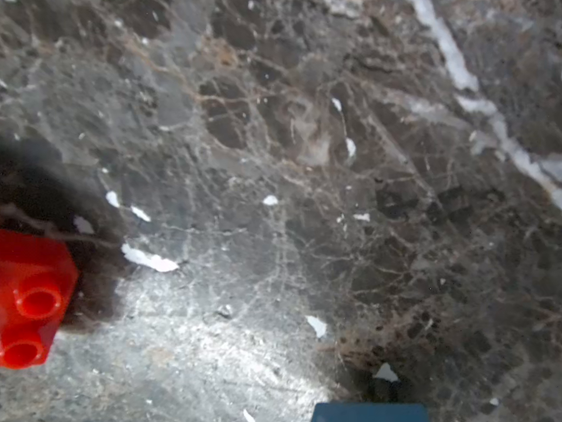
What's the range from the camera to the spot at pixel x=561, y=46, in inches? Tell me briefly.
That's 3.8in.
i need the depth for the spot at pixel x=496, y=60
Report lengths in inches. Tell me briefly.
Looks like 4.0in.
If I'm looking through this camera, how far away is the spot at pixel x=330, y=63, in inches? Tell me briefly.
4.5in.
